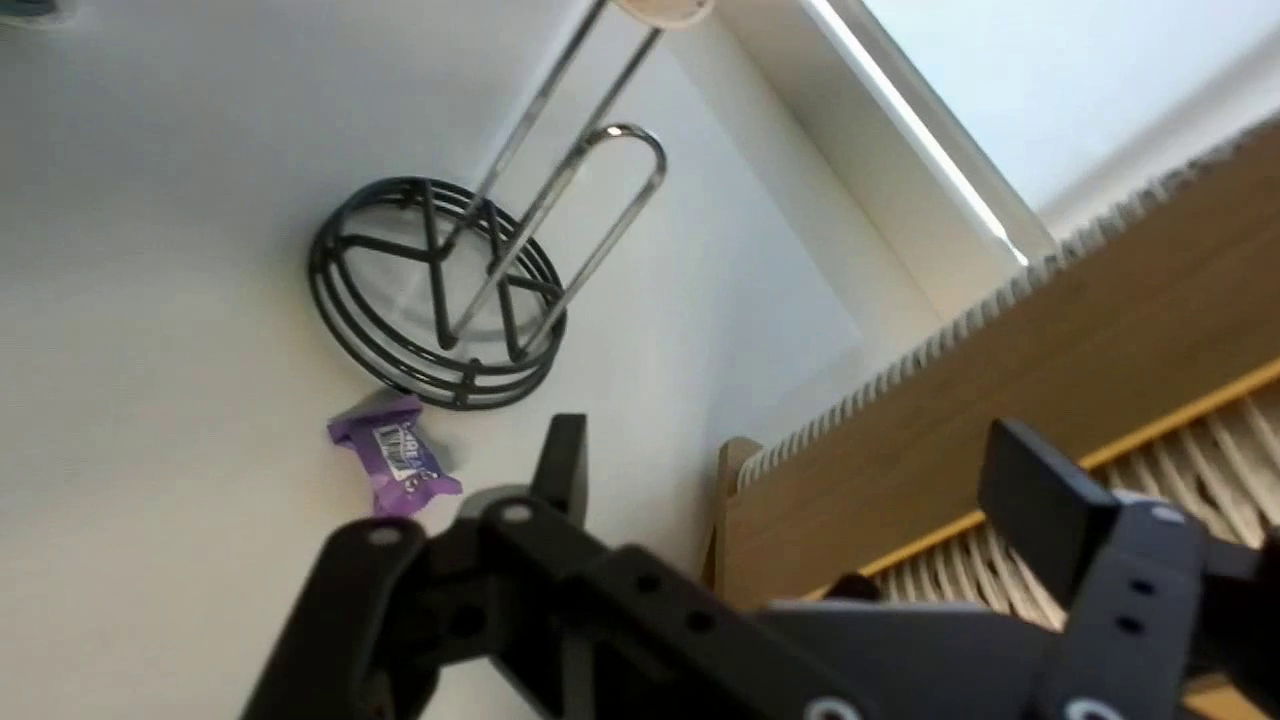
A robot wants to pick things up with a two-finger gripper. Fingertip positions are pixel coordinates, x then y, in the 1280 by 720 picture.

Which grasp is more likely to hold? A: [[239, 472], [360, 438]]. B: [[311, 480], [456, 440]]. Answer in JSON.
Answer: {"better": "B", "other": "finger_hits_object"}

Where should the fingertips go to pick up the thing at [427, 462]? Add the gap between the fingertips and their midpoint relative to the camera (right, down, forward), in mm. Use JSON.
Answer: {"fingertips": [[336, 479], [437, 444]], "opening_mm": 61, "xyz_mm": [-136, 52, 393]}

